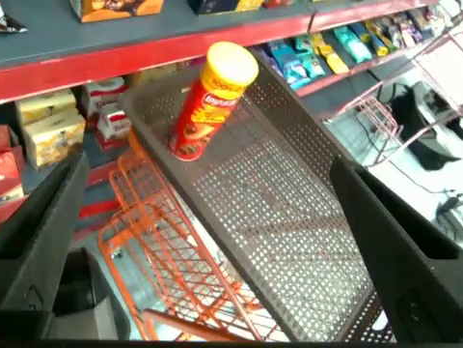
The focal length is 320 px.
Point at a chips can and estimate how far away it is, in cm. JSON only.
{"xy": [231, 69], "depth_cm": 39.6}
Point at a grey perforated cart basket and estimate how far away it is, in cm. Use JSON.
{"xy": [254, 188], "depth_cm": 59.7}
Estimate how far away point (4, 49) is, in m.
0.378
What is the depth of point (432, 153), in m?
2.074
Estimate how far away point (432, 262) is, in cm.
7.5
